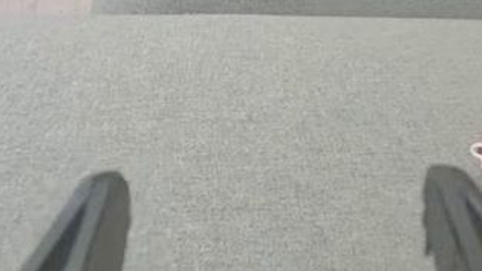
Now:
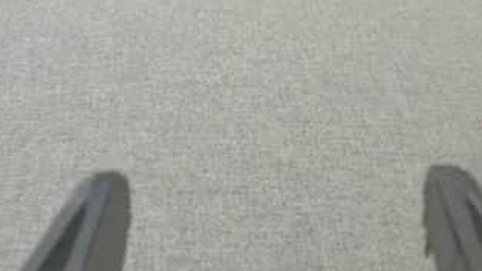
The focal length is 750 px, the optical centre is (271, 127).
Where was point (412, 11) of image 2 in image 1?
[413, 54]
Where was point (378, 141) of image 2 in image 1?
[383, 166]
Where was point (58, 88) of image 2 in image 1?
[105, 124]
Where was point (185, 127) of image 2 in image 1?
[216, 156]
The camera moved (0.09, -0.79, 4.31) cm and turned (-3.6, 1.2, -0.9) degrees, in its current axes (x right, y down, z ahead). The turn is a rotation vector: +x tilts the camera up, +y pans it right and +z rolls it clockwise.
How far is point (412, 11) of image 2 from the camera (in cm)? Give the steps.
Match in image 1: (413, 54)
Lens distortion: small
With the camera's turn undone = (413, 54) rotated by (3.6, -1.2, 0.9) degrees = (399, 9)
Parallax in x = 399 − 412 = -13 px
Pixels from centre = 399 − 271 = 128 px
Depth = (focal length × move right − pixels from centre × move ahead) ÷ parallax = (750 × 0.09 − 128 × 4.31) ÷ (-13) = (67.5 − 551.68) ÷ (-13) = -484.18 ÷ (-13) = 37.2 cm
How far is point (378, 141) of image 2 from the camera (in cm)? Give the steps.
Match in image 1: (383, 166)
Lens distortion: small
With the camera's turn undone = (383, 166) rotated by (3.6, -1.2, 0.9) degrees = (367, 120)
Parallax in y = 120 − 141 = -21 px
Pixels from centre = 120 − 127 = -7 px
Depth = (focal length × move down − pixels from centre × move ahead) ÷ parallax = (750 × (-0.79) − (-7) × 4.31) ÷ (-21) = (-592.5 − (-30.17)) ÷ (-21) = -562.33 ÷ (-21) = 26.8 cm
